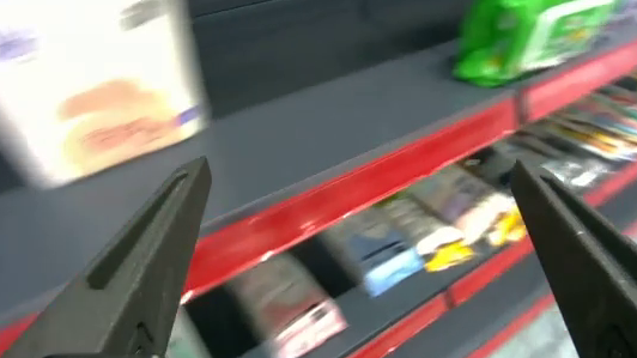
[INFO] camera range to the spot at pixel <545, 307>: 111.8cm
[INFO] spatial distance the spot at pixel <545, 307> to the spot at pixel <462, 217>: 57.9cm
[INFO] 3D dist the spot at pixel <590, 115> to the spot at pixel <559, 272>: 120.7cm
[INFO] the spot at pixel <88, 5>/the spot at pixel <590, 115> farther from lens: the spot at pixel <590, 115>
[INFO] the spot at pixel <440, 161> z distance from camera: 39.5cm
